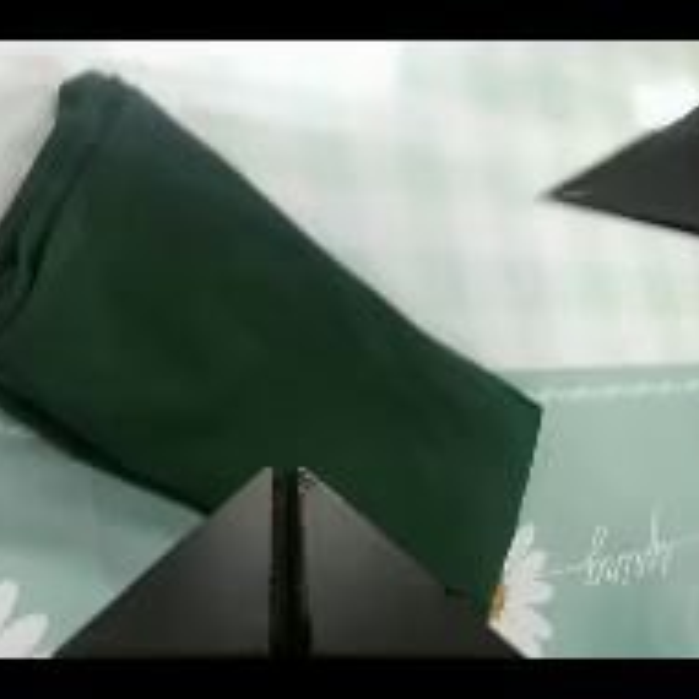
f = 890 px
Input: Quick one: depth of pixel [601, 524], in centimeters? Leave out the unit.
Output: 59.8
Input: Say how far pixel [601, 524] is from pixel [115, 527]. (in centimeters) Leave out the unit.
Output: 34.2
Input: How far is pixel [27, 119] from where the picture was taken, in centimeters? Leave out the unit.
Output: 42.5
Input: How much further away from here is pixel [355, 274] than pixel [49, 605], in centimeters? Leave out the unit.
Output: 15.4
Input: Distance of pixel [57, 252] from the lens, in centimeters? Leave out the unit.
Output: 40.2
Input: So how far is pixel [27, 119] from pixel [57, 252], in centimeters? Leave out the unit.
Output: 7.4
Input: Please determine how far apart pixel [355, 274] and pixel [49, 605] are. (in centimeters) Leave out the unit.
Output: 25.5
